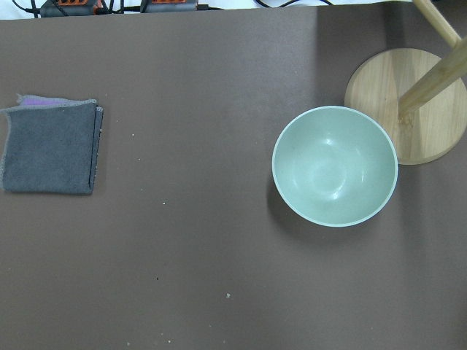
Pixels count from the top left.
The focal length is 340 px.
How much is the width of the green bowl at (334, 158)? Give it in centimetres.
13.4 cm
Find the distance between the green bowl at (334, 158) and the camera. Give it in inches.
16.2 in
